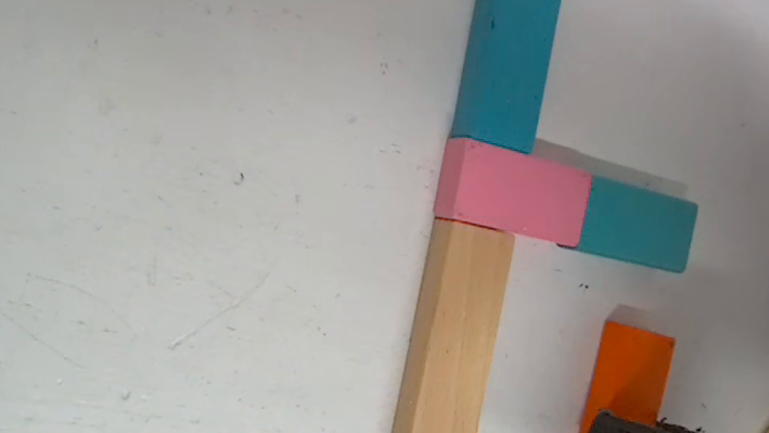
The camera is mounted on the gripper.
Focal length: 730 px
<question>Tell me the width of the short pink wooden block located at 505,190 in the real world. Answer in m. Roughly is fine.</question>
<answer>That'd be about 0.03 m.</answer>
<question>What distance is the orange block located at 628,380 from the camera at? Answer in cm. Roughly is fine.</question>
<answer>It's 32 cm away.</answer>
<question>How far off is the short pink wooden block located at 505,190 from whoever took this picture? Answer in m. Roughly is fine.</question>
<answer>Estimated at 0.28 m.</answer>
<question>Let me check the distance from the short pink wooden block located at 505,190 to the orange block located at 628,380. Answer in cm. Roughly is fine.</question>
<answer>Around 11 cm.</answer>
